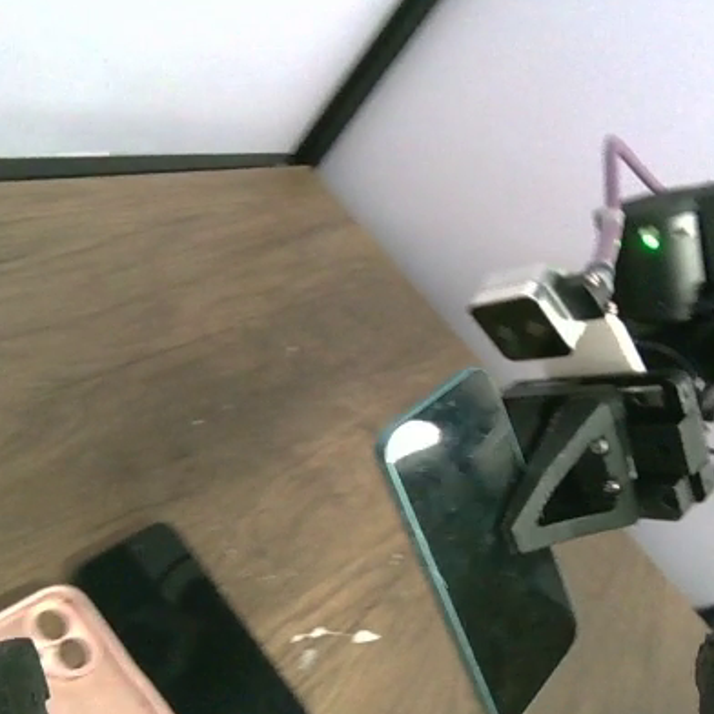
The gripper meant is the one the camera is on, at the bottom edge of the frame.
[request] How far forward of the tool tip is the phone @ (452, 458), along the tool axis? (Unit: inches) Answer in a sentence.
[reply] Along the tool axis, the phone @ (452, 458) sits beyond the tool tip by 7.0 in.
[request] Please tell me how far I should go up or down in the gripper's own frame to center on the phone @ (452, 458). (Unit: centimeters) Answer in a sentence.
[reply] The up/down move of the end effector in its own frame that lines it up with the phone @ (452, 458) is 6.1 cm down.
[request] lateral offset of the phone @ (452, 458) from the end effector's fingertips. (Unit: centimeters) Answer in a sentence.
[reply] I need to move sideways to line up with the phone @ (452, 458), and the move is 3.4 cm right.
